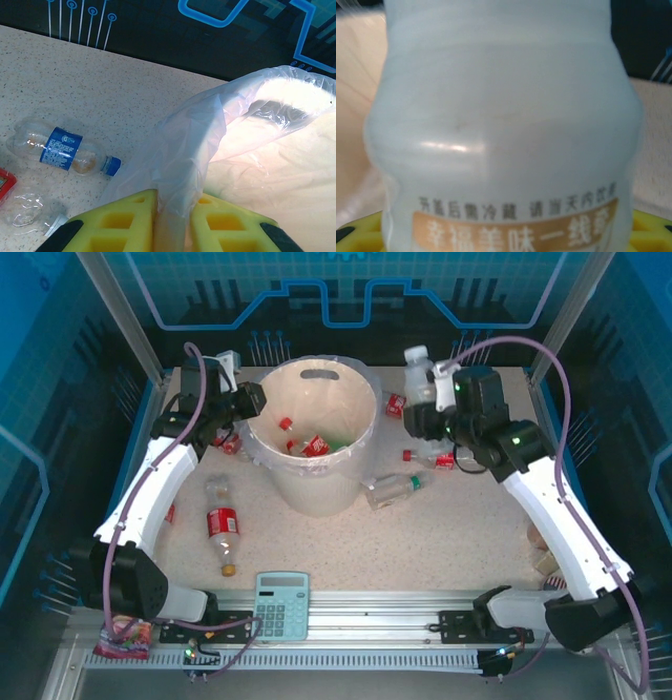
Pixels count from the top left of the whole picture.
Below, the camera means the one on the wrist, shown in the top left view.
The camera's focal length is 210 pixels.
the surface at (105, 111) or the surface at (184, 149) nearer to camera
Use a full sentence.
=> Measured from the camera, the closer of the surface at (105, 111) and the surface at (184, 149) is the surface at (184, 149).
As seen in the photo, which lies farther from the camera: the surface at (284, 179) or the surface at (184, 216)? Use a full sentence.
=> Of the surface at (284, 179) and the surface at (184, 216), the one farther from the camera is the surface at (284, 179).
How far away from the viewer does the surface at (230, 102) sit (centimetres)? Use a full sentence.
=> From where the picture was taken, the surface at (230, 102) is about 11.1 cm away.
What's the spatial distance between the surface at (268, 51) and the surface at (230, 102) (centimetres)? Use a full sentence.
=> Between the surface at (268, 51) and the surface at (230, 102), the distance is 52.0 cm.
Where along the depth axis is the surface at (268, 51), counting from the camera (centimetres)? Use a full sentence.
=> The distance from the camera to the surface at (268, 51) is 53.9 cm.
